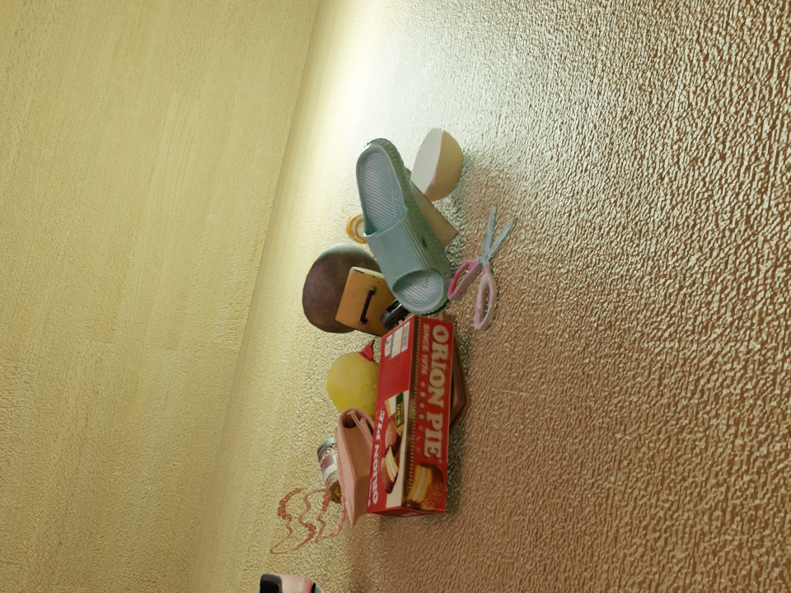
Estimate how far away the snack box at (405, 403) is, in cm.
94.4
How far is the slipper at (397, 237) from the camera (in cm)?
107.7
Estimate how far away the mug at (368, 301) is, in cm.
122.5
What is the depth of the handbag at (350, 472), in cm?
104.7
